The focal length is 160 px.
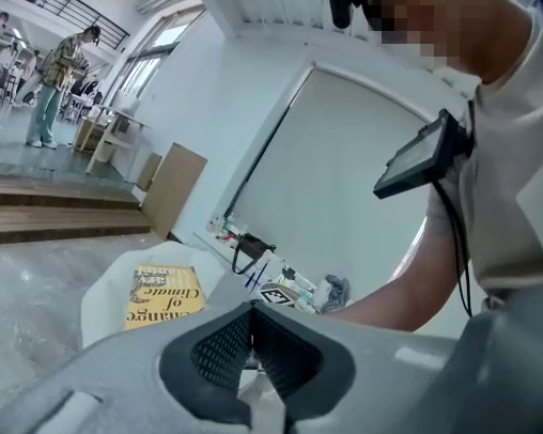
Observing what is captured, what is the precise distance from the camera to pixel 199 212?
1.602 metres

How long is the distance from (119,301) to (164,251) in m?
0.367

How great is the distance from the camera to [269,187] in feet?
5.384

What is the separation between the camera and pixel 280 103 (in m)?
1.543

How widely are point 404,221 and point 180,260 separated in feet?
6.114

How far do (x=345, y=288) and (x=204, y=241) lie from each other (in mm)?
1407

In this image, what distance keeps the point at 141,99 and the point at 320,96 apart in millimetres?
3092

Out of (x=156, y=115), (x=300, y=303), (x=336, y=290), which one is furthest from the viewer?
(x=156, y=115)

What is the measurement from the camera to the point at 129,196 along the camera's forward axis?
164.5 cm

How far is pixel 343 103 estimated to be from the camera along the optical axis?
1.499 meters

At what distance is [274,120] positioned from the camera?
160.9 cm

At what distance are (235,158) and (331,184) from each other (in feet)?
3.187

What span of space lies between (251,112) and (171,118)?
1.233 metres

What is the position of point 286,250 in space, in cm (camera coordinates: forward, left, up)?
(155.1, -15.3, -32.8)

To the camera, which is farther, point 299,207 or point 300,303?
point 299,207

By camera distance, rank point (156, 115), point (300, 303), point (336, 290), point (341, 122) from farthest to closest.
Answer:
point (156, 115) > point (341, 122) > point (336, 290) > point (300, 303)

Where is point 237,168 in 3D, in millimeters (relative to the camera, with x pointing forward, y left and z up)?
(1557, 331, 490)

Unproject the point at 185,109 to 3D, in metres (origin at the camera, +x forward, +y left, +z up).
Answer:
(1.762, 1.110, 1.457)

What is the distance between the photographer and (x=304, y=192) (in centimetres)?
155.6

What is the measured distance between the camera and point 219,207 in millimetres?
1617

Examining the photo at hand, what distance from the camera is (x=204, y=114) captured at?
167.7 cm

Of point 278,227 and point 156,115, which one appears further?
point 156,115
